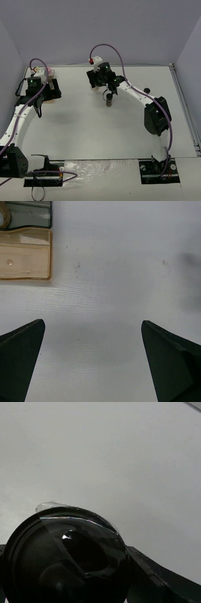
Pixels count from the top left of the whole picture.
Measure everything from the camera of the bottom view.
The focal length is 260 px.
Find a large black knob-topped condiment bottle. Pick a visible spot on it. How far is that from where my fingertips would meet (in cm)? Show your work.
Where the fingertips would meet: at (65, 550), depth: about 14.9 cm
Large black knob-topped condiment bottle: at (66, 579), depth: about 11.6 cm
Forward = object depth - fingertip depth = 11.6 - 14.9 = -3.3 cm
Right of the fingertips: about 0.1 cm
Down from the fingertips: about 0.9 cm
Distance = sqrt(forward^2 + right^2 + down^2) = sqrt((-3.3)^2 + 0.1^2 + 0.9^2) = 3.4 cm
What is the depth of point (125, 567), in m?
0.120
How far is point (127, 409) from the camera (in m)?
0.347
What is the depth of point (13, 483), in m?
0.325
